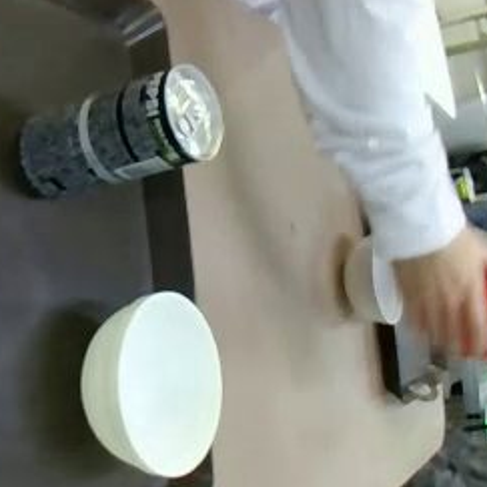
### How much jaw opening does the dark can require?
About 0.049 m

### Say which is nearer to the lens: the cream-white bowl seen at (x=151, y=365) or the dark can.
The dark can

